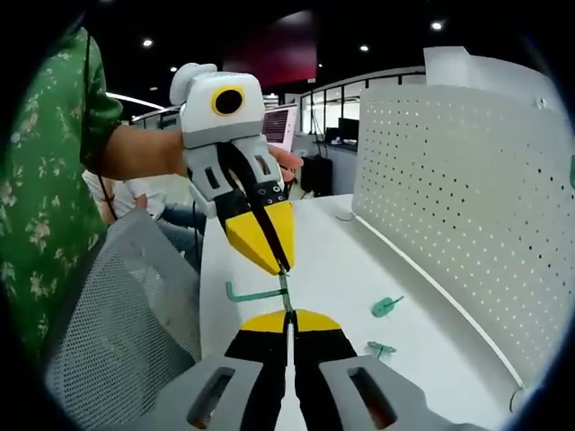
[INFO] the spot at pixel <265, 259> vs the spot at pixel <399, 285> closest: spot at pixel <265, 259>
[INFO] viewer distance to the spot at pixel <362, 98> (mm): 391
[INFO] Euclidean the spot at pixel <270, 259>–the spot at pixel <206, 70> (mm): 179
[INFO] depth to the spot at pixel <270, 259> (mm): 121
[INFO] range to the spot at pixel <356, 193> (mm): 522
